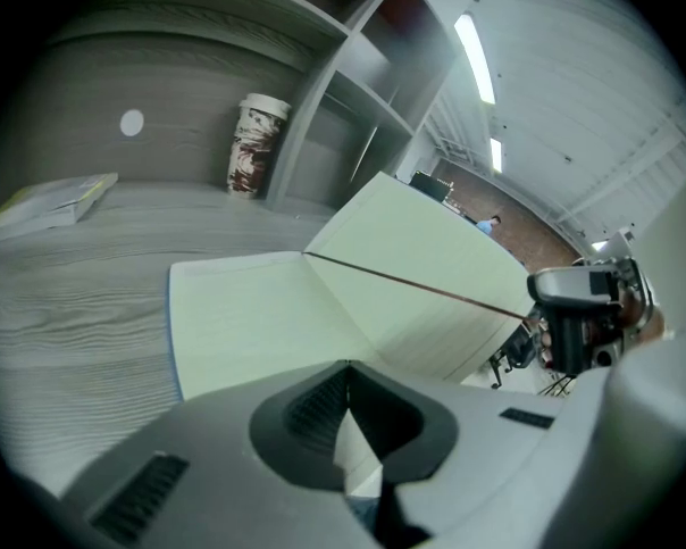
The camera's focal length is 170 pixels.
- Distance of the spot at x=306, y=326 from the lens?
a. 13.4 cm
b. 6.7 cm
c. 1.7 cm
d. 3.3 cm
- a
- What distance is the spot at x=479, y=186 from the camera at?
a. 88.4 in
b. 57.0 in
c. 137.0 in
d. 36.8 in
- c
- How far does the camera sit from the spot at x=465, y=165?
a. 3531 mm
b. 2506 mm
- a
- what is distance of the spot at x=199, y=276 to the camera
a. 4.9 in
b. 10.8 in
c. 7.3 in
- a
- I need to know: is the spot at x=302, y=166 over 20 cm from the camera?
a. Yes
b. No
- a
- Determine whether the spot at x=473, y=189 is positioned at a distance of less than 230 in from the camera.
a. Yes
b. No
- a
